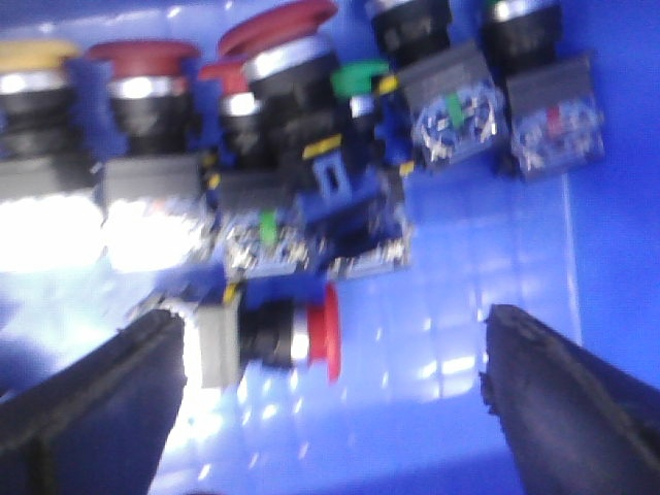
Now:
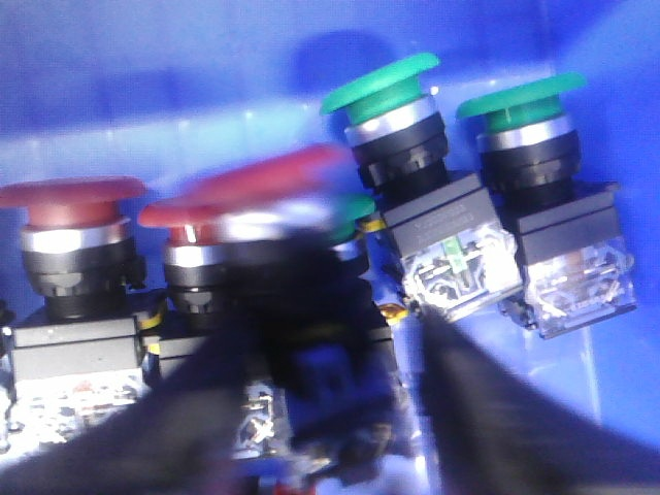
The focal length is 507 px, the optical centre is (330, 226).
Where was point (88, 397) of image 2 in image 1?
[162, 216]
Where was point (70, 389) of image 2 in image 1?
[149, 209]
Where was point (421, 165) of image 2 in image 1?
[428, 31]
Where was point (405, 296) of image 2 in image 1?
[412, 148]
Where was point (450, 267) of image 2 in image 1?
[450, 119]
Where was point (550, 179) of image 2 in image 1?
[535, 46]
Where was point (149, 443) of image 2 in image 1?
on the gripper
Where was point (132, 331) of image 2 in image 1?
[195, 166]
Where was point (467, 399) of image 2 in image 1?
on the gripper
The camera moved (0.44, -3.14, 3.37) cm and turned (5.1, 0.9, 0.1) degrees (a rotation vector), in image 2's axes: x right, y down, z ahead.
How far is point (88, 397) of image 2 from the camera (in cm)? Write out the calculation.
Same point in image 1: (162, 216)
Lens distortion: small
Without the rotation = (162, 216) rotated by (-5.1, -0.9, -0.1) degrees = (153, 262)
Shift in y = 262 − 397 = -135 px
Pixels from centre = 262 − 226 = 36 px
Depth = (focal length × move down − pixels from centre × move ahead) ÷ shift = (507 × (-3.14) − 36 × 3.37) ÷ (-135) = (-1591.98 − 121.32) ÷ (-135) = -1713.3 ÷ (-135) = 12.7 cm
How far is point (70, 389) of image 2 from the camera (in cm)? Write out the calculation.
Same point in image 1: (149, 209)
Lens distortion: small
Without the rotation = (149, 209) rotated by (-5.1, -0.9, -0.1) degrees = (140, 255)
Shift in y = 255 − 389 = -134 px
Pixels from centre = 255 − 226 = 29 px
Depth = (focal length × move down − pixels from centre × move ahead) ÷ shift = (507 × (-3.14) − 29 × 3.37) ÷ (-134) = (-1591.98 − 97.73) ÷ (-134) = -1689.71 ÷ (-134) = 12.6 cm
